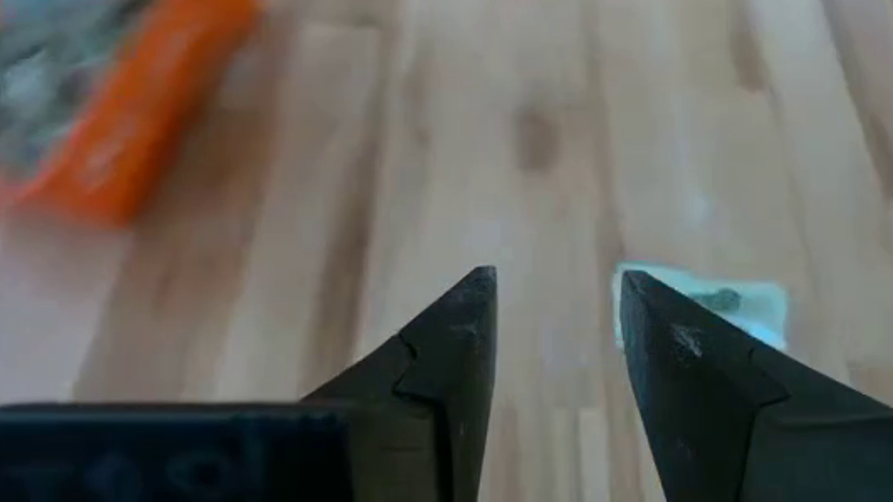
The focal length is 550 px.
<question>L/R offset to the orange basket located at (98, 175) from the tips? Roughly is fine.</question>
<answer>Left 14 cm.</answer>
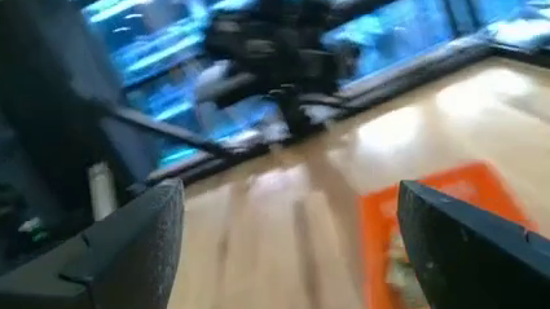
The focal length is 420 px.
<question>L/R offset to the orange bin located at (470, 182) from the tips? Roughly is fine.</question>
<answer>Right 18 cm.</answer>
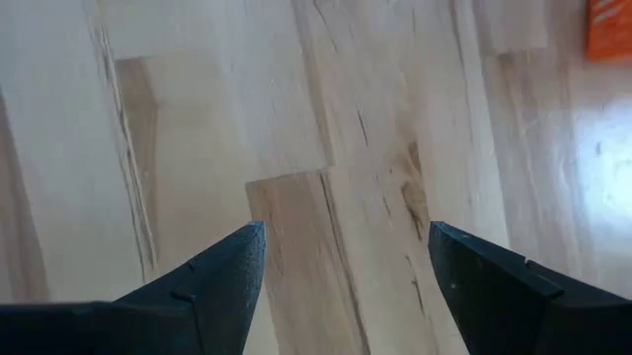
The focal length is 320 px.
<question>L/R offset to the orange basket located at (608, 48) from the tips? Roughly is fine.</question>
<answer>Right 14 cm.</answer>
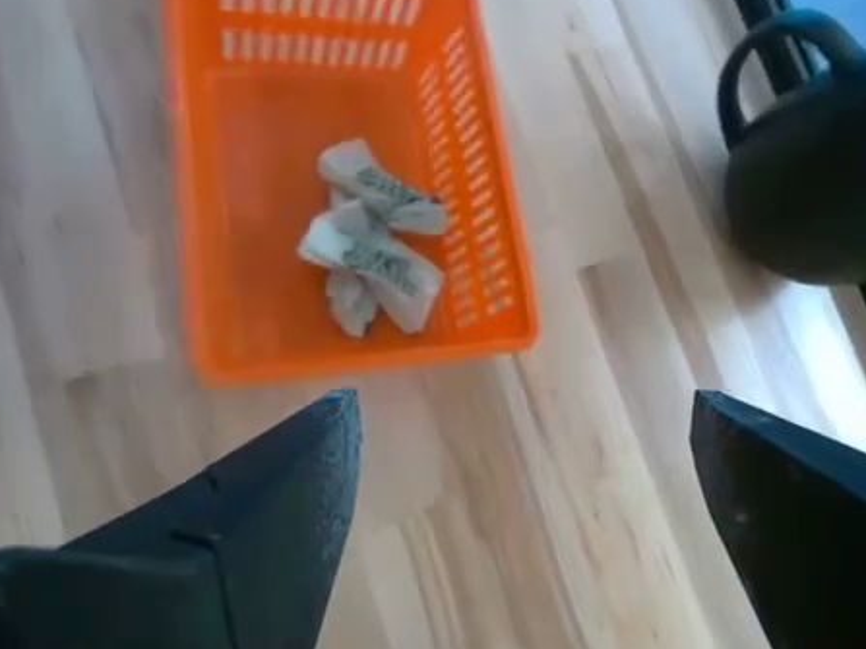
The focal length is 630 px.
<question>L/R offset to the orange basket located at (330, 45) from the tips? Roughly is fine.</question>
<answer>Left 7 cm.</answer>
